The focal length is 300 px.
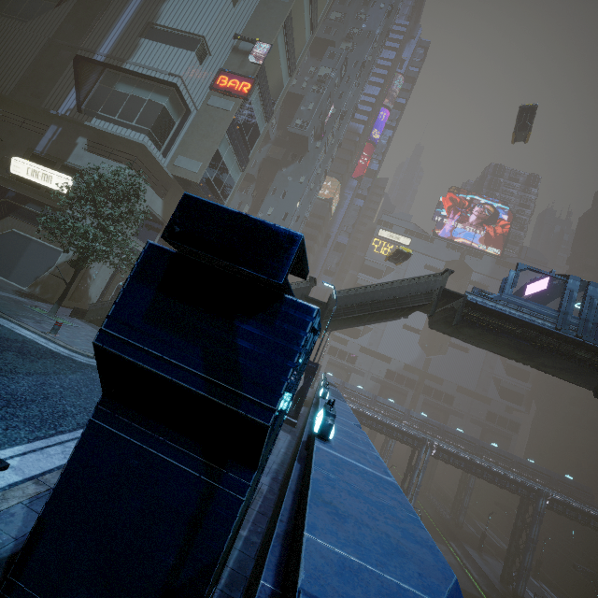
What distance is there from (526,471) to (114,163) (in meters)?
67.6

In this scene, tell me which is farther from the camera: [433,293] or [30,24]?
[30,24]

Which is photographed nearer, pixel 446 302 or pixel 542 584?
pixel 446 302

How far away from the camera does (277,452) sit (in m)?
9.45

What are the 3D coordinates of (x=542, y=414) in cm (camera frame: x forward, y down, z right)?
(7638, 2948, 6217)

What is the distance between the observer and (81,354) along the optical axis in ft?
36.1

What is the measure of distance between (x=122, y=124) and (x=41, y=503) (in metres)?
25.5

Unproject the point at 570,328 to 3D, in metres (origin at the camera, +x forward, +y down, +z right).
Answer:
(14.90, 1.47, 13.52)

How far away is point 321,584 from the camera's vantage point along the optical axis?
155 cm

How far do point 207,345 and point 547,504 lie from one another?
164ft

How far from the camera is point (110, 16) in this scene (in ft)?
77.1

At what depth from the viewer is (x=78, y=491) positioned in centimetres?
282

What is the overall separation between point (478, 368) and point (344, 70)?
236 feet

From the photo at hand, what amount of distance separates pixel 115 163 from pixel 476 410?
282 ft

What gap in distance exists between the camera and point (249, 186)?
145 feet

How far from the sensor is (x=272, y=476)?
24.9 feet

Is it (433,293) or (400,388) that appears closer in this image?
(433,293)

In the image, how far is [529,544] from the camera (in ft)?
112

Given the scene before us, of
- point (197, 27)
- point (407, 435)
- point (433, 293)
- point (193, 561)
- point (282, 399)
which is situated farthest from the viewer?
point (407, 435)

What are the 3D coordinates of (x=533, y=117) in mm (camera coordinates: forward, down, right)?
(31328, -19042, 24524)

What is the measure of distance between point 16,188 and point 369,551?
29001mm

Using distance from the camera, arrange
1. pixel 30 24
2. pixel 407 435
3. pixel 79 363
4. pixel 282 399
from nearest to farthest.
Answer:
pixel 282 399, pixel 79 363, pixel 30 24, pixel 407 435

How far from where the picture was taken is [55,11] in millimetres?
24125
